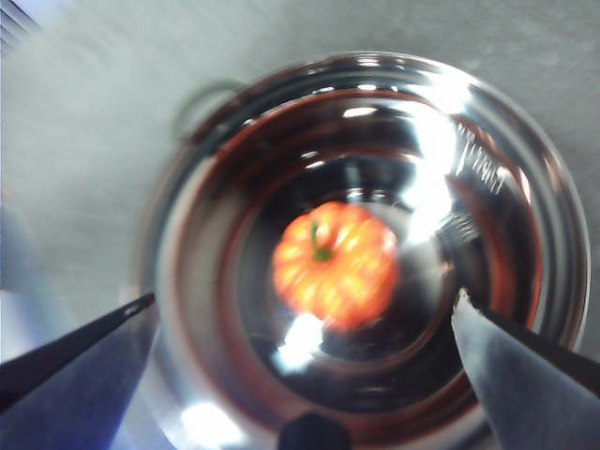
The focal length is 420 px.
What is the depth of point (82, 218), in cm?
42.1
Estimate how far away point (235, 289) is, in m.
0.297
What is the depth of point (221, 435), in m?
0.214
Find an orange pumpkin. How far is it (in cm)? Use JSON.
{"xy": [336, 263], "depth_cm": 24.9}
